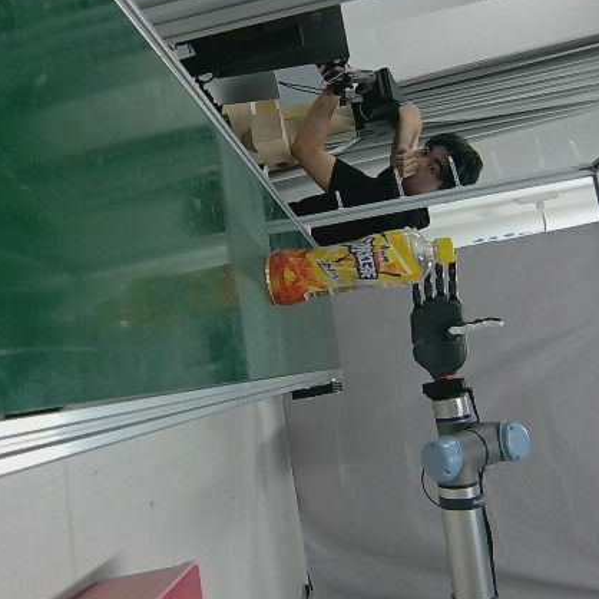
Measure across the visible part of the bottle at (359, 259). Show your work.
True span ≈ 5.8 cm
Edge pixels: (356, 241), (364, 285)
Apparent span = sqrt((364 - 356)^2 + (285 - 241)^2) = 45 px
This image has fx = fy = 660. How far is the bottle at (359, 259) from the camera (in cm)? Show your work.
Depth = focal length * true span / apparent span = 660 * 5.8 / 45 = 85.1 cm
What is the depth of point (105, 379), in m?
0.309
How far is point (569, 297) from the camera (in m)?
1.626
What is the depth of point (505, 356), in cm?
163.1
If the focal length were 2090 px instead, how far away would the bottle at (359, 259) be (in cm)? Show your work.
Depth = focal length * true span / apparent span = 2090 * 5.8 / 45 = 269.4 cm
